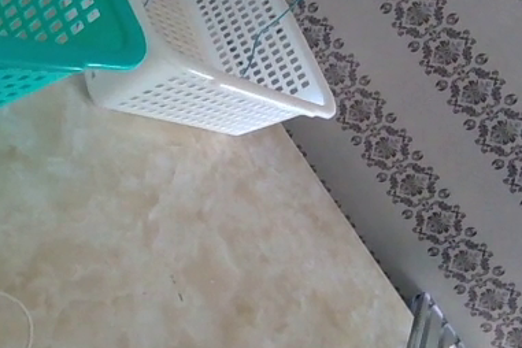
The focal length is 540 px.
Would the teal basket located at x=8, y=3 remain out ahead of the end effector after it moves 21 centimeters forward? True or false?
True.
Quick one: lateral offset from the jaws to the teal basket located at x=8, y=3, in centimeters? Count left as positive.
+17.1
